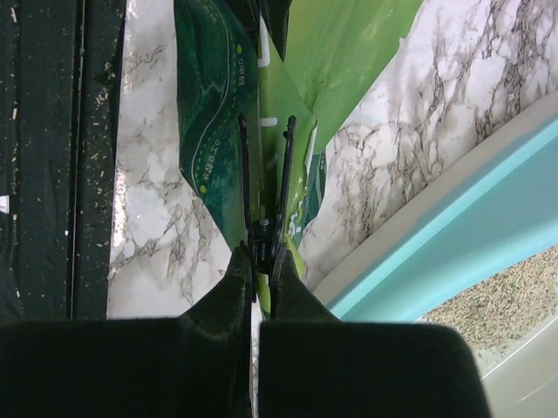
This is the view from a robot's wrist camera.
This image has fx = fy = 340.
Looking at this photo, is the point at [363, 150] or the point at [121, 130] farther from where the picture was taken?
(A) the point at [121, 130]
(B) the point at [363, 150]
B
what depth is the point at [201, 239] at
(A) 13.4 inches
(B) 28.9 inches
A
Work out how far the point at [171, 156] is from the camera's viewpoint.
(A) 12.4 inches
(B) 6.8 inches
A
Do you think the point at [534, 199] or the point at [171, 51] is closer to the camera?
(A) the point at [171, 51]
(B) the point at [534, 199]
B
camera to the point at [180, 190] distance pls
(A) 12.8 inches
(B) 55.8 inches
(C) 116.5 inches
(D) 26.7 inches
A
